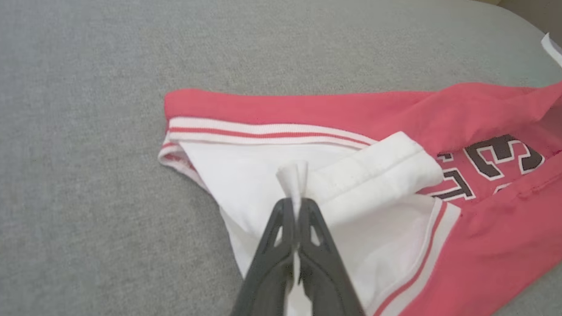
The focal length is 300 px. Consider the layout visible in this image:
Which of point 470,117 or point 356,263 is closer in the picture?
point 356,263

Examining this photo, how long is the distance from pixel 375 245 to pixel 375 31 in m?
0.246

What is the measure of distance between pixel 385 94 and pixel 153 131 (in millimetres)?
165

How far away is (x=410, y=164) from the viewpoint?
16.5 centimetres

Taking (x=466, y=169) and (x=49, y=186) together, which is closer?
(x=49, y=186)

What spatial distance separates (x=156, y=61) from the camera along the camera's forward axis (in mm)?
216

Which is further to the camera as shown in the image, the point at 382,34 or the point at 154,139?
the point at 382,34

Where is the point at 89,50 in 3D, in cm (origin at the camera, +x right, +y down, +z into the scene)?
(-13.0, -7.3, 21.1)

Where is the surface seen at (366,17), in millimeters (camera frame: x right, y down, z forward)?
(94, -155, 335)

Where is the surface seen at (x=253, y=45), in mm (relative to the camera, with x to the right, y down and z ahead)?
(-22, -92, 252)

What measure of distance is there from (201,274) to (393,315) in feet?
0.318

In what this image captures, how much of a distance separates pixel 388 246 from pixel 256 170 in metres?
0.081

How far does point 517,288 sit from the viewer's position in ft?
0.560

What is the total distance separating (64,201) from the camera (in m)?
0.148

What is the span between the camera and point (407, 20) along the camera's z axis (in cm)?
35.7

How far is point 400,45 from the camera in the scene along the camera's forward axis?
0.309m

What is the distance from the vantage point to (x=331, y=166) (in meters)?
0.156

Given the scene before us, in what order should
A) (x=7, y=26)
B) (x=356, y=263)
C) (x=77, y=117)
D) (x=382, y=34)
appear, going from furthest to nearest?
(x=382, y=34) → (x=7, y=26) → (x=77, y=117) → (x=356, y=263)

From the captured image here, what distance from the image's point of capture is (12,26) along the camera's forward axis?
212mm

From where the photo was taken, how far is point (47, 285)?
0.126 metres

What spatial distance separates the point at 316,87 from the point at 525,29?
19.39 inches

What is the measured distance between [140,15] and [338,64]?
16.5 cm

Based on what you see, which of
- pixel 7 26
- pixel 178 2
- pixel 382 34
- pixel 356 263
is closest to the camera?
pixel 356 263
